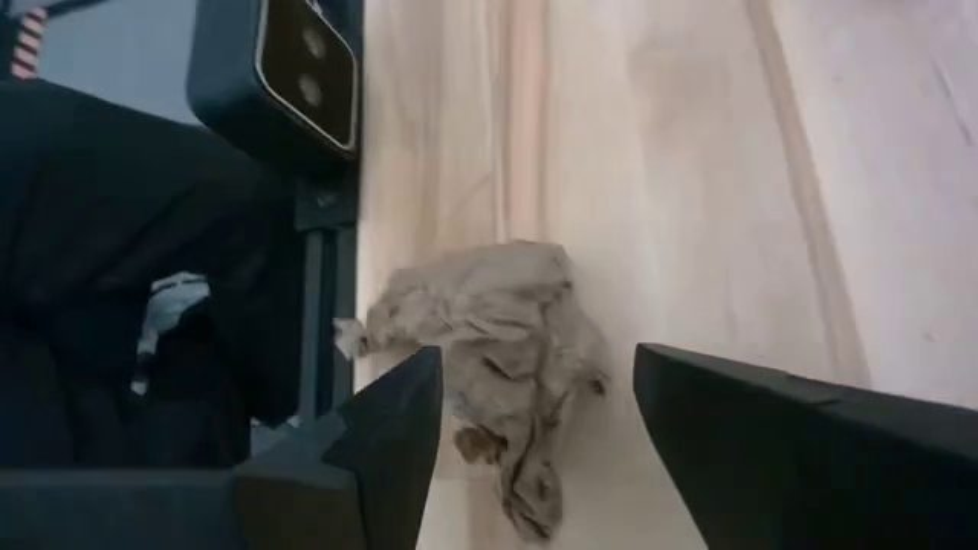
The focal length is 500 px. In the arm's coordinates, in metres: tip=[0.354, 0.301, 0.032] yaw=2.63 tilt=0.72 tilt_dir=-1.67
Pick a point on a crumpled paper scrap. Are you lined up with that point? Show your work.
Crumpled paper scrap: pixel (497, 359)
Spot straight below the gripper: (550, 367)
Error right in the picture: about -0.012 m
Error up in the picture: about 0.001 m
Picture right, in the arm's axes = (cos(yaw), sin(yaw)) = (cos(2.63), sin(2.63)) = (-0.872, 0.490)
Picture up, in the arm's axes = (-sin(yaw), cos(yaw)) = (-0.490, -0.872)
Move = error right * picture right + error up * picture up = -0.012 * (-0.872, 0.490) + 0.001 * (-0.490, -0.872) = (0.010, -0.007) m
Goal = tip + move = (0.354, 0.301) + (0.010, -0.007) = (0.364, 0.294) m
Distance to move = sqrt(0.010^2 + (-0.007)^2) = 0.012 m
Lined up (within 0.02 m)? 0.012 < 0.02, so yes
